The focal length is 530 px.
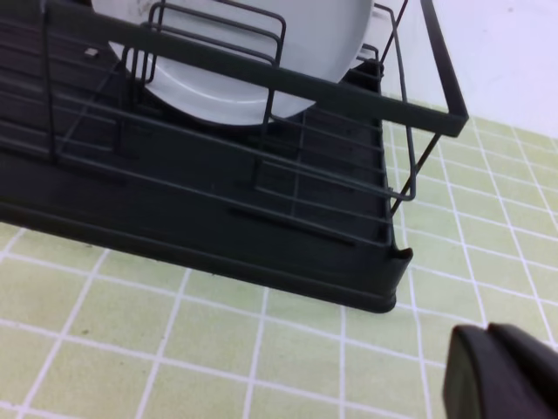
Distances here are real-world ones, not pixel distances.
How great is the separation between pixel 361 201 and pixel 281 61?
0.12 meters

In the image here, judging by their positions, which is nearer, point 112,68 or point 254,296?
point 254,296

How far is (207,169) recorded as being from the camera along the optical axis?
361 mm

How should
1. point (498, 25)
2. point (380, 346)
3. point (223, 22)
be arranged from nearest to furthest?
point (380, 346)
point (223, 22)
point (498, 25)

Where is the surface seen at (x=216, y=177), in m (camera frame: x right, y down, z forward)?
(-0.037, -0.032, 0.358)

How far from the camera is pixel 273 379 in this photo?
0.901 feet

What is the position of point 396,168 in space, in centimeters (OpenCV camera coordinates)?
(10.5, -4.8, 44.5)

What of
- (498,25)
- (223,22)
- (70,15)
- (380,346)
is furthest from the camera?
(498,25)

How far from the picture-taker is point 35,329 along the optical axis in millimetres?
261

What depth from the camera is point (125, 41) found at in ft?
0.85

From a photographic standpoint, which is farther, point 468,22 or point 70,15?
point 468,22

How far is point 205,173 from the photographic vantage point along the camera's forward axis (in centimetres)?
35.7

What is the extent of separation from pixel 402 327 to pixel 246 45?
0.22m

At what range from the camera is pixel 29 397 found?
0.24 metres

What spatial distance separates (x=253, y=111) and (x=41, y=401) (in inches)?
9.61

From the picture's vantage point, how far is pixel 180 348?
0.897ft

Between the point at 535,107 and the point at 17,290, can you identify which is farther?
the point at 535,107

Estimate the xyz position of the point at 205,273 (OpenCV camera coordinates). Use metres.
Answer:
(-0.039, 0.029, 0.313)

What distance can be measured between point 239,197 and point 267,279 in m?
0.06

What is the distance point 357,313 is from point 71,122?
222mm

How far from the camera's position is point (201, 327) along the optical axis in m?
0.28

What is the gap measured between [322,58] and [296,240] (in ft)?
0.45

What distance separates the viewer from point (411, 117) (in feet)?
0.88
